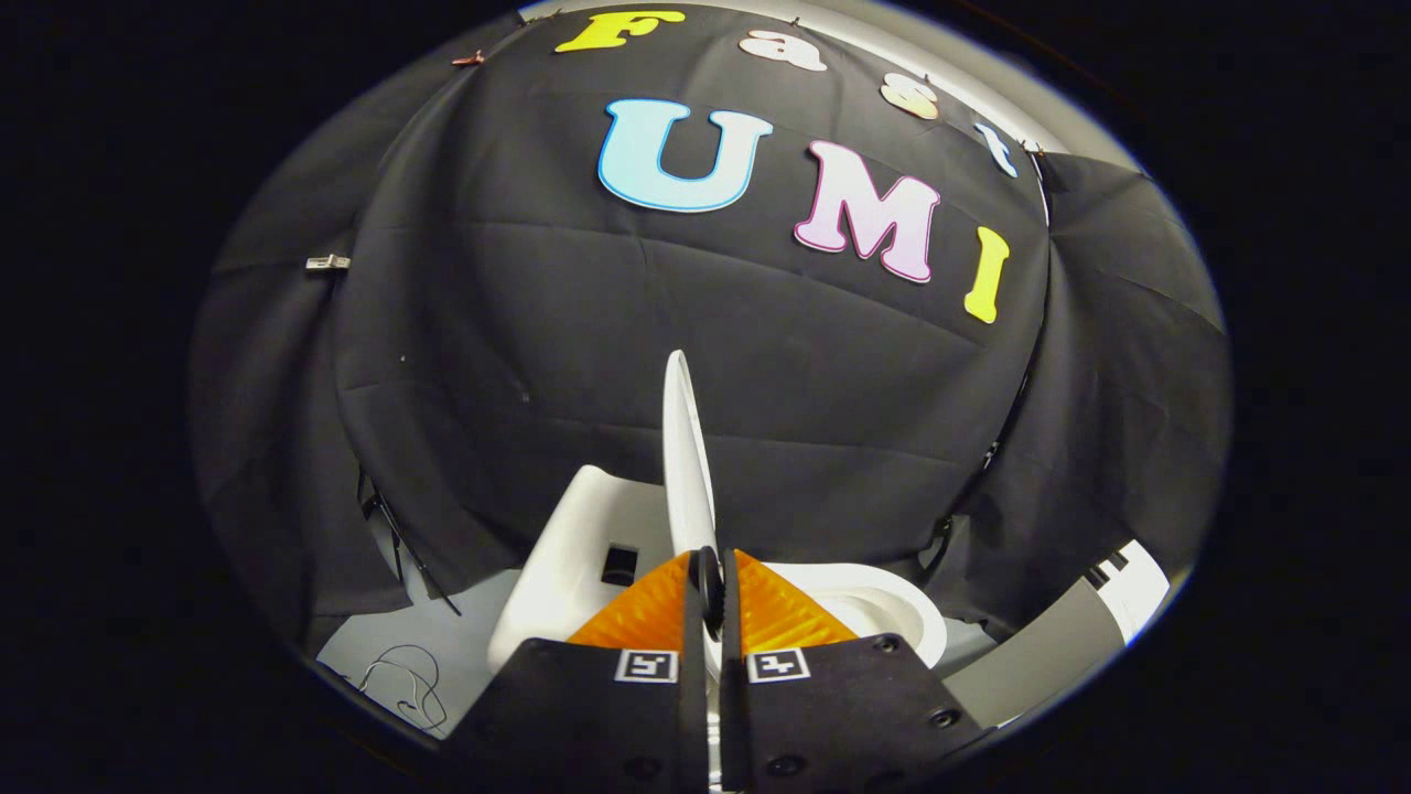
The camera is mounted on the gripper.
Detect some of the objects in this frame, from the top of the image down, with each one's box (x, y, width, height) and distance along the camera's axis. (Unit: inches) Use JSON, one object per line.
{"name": "pink letter a", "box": [795, 140, 144, 143], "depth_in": 23.0}
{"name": "yellow letter I", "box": [965, 226, 45, 97], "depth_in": 29.8}

